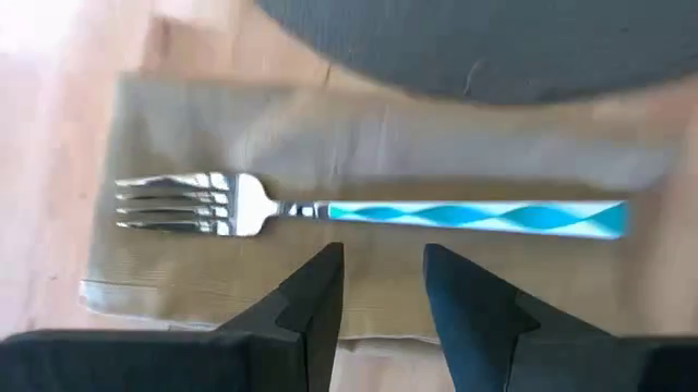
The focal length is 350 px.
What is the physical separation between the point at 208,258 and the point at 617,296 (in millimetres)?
192

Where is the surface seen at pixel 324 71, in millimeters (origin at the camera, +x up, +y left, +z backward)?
(63, 13, -172)

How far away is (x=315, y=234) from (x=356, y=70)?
8.1cm

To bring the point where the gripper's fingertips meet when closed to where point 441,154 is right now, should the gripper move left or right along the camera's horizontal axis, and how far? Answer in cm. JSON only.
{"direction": "right", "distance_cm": 3.0}

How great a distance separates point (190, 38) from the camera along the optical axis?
178mm

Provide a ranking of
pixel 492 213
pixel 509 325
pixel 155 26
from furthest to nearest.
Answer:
pixel 155 26
pixel 492 213
pixel 509 325

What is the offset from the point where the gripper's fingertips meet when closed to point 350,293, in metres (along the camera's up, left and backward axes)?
(-0.024, 0.011, -0.054)

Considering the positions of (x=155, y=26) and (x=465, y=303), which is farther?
(x=155, y=26)

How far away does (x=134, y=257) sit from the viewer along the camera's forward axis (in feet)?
0.538

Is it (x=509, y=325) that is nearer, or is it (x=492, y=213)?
(x=509, y=325)

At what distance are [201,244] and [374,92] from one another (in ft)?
0.361

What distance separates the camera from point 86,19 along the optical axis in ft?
0.597

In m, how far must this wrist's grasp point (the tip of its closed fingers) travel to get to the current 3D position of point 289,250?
0.070

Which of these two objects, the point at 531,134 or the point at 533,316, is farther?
the point at 531,134

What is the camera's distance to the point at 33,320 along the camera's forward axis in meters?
0.184

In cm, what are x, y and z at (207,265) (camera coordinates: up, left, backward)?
(-3.1, 6.8, -16.5)

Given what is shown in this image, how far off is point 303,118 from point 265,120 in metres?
0.018

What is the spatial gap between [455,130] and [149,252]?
15.4cm

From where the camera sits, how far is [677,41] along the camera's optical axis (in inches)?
6.29

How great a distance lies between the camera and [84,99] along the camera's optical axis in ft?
0.596

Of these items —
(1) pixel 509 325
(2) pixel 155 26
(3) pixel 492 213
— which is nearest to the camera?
(1) pixel 509 325

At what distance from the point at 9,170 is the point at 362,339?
20.3 cm

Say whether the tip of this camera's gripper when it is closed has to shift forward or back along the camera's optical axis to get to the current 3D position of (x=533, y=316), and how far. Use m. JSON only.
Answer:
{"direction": "back", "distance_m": 0.047}

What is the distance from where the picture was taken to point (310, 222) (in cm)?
16.6

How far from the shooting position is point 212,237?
0.546 ft

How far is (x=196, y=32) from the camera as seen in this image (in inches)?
6.99

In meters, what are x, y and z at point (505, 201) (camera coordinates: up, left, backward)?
(-0.001, -0.069, -0.159)
